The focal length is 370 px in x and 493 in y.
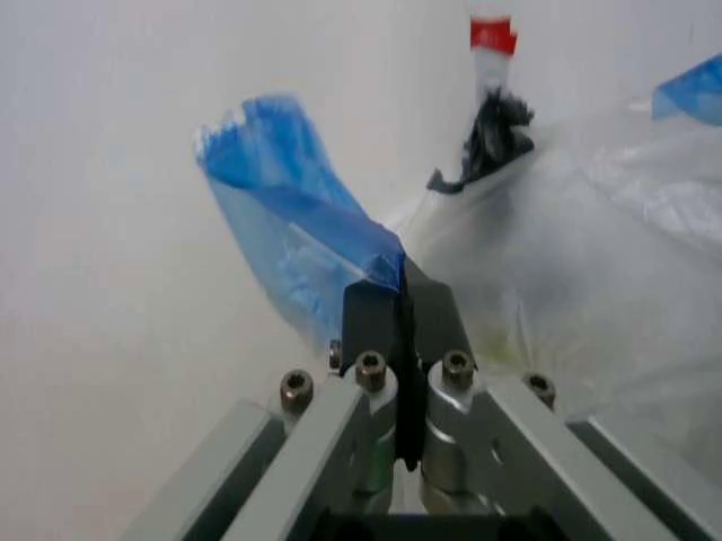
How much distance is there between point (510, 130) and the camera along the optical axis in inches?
17.70

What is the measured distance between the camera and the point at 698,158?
507mm

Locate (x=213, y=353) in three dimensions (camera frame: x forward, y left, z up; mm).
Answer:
(491, 199, -82)

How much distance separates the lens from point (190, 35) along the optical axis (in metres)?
0.415

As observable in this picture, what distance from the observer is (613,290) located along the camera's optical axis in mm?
529

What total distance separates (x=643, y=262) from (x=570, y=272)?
14.6cm

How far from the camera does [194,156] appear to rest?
439mm

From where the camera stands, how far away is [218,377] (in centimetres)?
49.8

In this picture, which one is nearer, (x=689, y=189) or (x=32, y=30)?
(x=32, y=30)

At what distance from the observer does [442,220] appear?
0.466 metres

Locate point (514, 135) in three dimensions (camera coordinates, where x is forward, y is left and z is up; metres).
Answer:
(0.451, -0.190, 0.126)

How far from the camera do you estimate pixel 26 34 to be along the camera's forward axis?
0.398 metres

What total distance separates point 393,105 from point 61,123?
39.1 cm

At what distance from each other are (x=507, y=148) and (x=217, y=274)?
384mm

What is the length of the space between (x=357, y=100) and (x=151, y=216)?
0.276 meters

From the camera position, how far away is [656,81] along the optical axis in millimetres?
481

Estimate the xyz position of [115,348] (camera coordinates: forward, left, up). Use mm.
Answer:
(476, 324, -76)

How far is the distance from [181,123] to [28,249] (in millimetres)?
224

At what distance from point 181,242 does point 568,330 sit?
51.5cm
